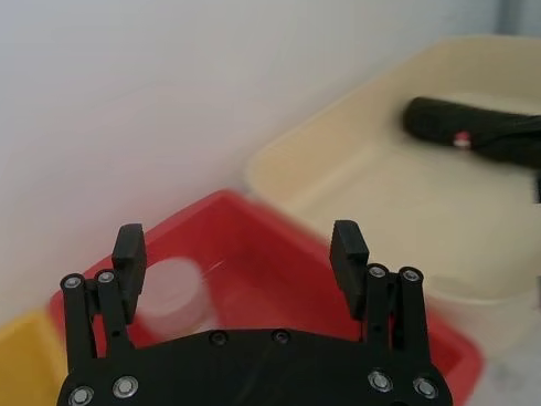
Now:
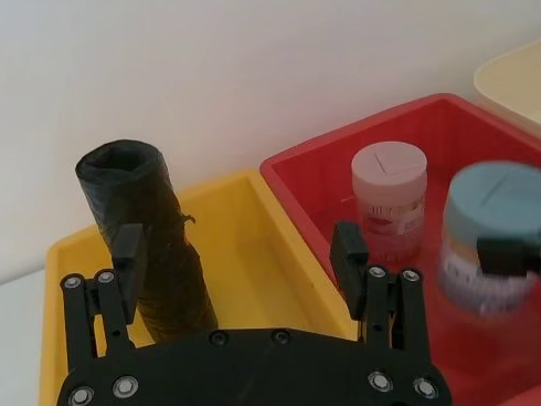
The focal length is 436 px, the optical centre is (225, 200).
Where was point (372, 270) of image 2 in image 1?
on the gripper
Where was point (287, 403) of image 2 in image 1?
on the gripper
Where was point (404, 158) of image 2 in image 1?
[178, 280]
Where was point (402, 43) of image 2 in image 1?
[180, 143]
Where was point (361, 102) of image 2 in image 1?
[154, 203]
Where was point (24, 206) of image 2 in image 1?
out of view
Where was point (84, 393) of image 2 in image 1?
on the gripper
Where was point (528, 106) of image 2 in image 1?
[307, 178]
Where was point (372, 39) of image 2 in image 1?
[148, 145]
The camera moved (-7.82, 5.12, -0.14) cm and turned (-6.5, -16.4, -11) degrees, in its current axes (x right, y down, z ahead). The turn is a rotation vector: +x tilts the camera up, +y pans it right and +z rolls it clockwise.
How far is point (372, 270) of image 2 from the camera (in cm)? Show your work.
In image 1: it moves with the camera, so can't triangulate
Depth by eye ≈ 14.9 cm
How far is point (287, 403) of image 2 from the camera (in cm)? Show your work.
In image 1: it moves with the camera, so can't triangulate
Depth by eye ≈ 9.9 cm
